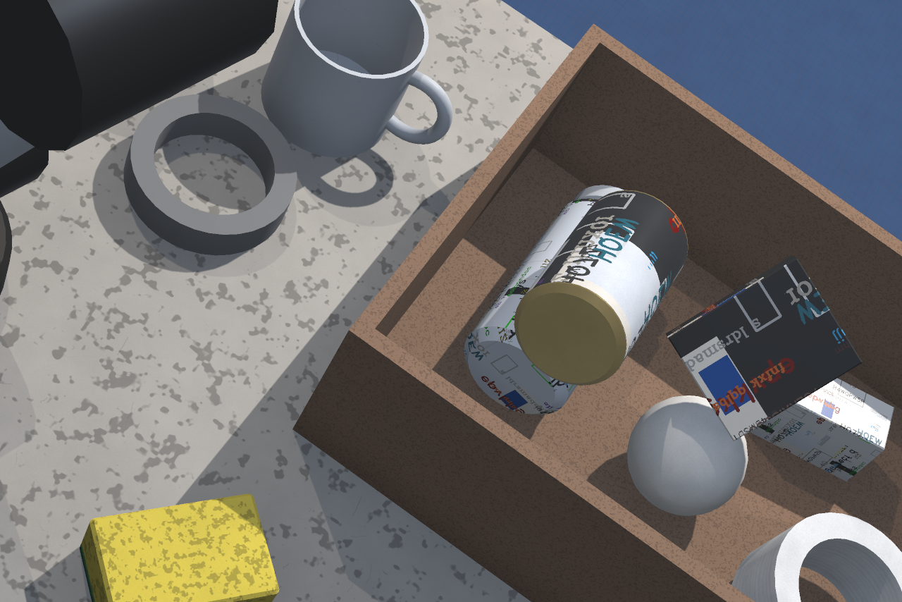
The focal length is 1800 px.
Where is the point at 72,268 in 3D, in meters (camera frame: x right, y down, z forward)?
(-0.225, -0.019, 1.070)

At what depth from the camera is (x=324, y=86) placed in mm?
1118

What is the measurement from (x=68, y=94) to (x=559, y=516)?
1.345 feet

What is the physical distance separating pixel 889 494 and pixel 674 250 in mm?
257

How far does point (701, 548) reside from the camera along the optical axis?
111.1 centimetres

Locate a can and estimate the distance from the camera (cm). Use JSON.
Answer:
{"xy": [601, 288], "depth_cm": 98.2}

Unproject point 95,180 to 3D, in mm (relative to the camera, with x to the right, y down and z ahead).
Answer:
(-219, -74, 1106)

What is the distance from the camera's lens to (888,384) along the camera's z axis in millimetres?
1212

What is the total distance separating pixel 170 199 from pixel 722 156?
0.350m

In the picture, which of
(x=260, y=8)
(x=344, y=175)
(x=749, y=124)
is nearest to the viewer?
(x=260, y=8)

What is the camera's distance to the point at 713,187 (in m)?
1.172

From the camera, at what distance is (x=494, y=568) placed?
3.454ft

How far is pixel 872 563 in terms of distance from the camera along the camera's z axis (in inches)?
42.53

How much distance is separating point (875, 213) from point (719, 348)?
4.258ft

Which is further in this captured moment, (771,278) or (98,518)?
(771,278)

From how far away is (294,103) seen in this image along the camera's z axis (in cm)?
114.4

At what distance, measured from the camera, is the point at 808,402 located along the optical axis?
113.4 centimetres

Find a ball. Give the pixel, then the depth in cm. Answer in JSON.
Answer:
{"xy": [685, 457], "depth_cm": 106.2}

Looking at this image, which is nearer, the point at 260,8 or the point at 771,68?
the point at 260,8
